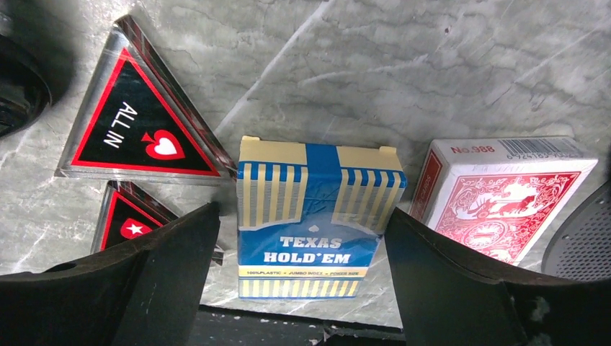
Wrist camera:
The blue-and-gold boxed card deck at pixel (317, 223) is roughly 63 mm across.
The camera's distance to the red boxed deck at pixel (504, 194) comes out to 135 mm.
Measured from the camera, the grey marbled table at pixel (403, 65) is 113 mm away.
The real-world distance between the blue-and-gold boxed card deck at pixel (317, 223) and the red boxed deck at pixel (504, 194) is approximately 83 mm.
